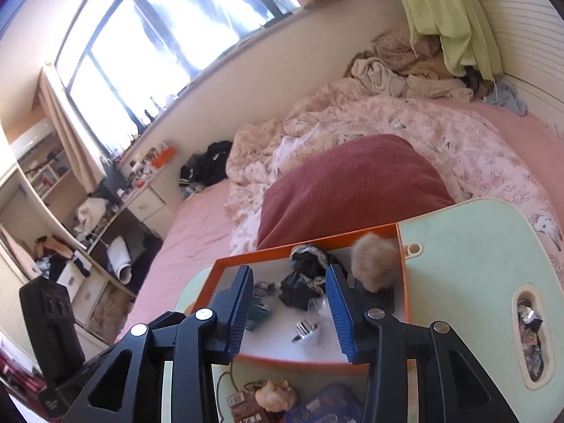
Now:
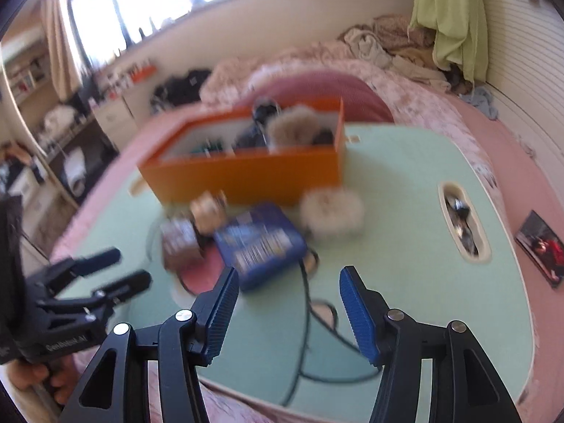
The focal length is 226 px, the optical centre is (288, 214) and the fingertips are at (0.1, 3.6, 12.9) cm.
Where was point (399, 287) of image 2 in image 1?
out of view
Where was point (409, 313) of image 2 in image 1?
out of view
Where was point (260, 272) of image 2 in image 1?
out of view
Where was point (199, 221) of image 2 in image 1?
[266, 406]
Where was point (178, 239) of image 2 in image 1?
[248, 416]
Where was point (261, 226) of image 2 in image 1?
[333, 417]
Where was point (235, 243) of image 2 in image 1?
out of view
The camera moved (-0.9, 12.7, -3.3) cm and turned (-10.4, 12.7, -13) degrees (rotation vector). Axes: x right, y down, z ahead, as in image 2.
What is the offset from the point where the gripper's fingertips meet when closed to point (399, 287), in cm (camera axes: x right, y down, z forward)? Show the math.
In image 1: out of view, so can't triangulate
Estimated depth: about 14.9 cm
Right of the camera: about 8.4 cm
Down from the camera: about 5.5 cm
Offset = (right, down, depth) - fingertips = (8.4, 5.5, 14.9) - (0.1, 3.6, 12.9) = (8.3, 1.9, 2.0) cm
Would the fingertips close on that exact spot? no
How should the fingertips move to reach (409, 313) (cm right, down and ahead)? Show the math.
In image 1: out of view, so can't triangulate
Estimated depth: about 13.3 cm
Right of the camera: about 8.6 cm
Down from the camera: about 7.1 cm
Offset = (right, down, depth) - fingertips = (8.6, 7.1, 13.3) - (0.1, 3.6, 12.9) = (8.5, 3.5, 0.4) cm
Would the fingertips close on that exact spot? no
